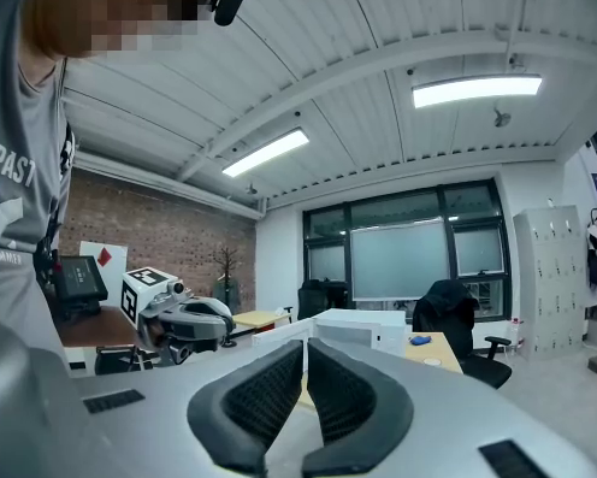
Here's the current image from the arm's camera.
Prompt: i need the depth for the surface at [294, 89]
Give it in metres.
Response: about 1.387 m

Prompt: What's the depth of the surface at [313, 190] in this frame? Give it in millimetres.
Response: about 3434 mm

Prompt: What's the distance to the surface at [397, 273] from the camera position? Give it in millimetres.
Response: about 2796 mm

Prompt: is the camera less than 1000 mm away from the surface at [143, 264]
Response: no

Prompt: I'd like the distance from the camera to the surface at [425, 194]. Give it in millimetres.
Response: about 2756 mm

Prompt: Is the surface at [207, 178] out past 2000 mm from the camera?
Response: yes

